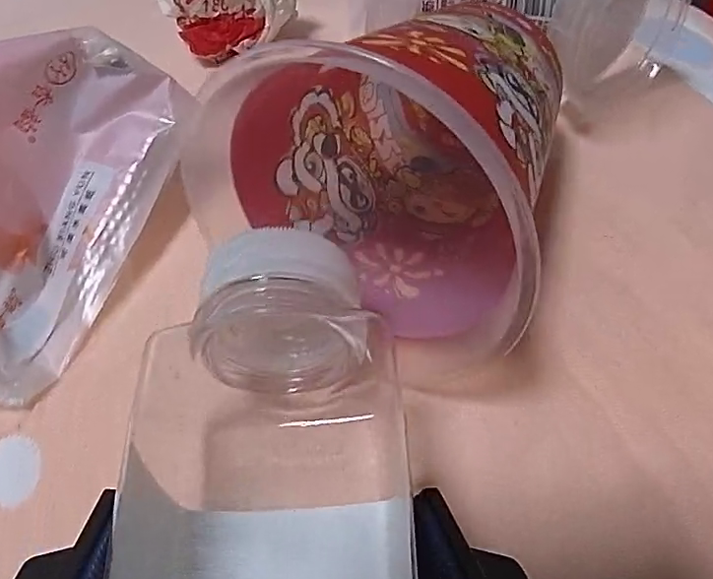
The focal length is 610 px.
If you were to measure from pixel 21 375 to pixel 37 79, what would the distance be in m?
0.097

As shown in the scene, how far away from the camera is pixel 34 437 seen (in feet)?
0.503

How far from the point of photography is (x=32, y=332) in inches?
6.59

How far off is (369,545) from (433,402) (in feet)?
0.245

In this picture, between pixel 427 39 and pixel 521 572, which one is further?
pixel 427 39

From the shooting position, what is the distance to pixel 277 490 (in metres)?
0.094

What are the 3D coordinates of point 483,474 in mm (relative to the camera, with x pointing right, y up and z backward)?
(33, -46, -146)

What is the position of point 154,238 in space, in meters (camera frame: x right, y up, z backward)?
(-0.068, 0.018, -0.198)

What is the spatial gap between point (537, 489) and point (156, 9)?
1.052 ft

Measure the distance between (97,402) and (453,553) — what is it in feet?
0.376

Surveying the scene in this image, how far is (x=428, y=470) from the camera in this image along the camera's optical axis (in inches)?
5.80

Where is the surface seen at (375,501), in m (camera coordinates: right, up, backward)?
(0.004, -0.034, -0.093)

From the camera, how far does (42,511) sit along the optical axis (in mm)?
139

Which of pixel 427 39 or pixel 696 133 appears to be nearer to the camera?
pixel 427 39

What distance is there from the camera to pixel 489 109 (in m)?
0.122

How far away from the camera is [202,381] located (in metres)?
0.109

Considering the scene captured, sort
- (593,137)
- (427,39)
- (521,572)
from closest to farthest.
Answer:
(521,572)
(427,39)
(593,137)

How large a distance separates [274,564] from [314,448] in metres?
0.022

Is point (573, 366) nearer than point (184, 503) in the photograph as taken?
No

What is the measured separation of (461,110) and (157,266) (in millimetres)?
118

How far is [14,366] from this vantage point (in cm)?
16.0

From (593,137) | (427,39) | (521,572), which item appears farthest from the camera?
(593,137)

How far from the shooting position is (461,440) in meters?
0.152
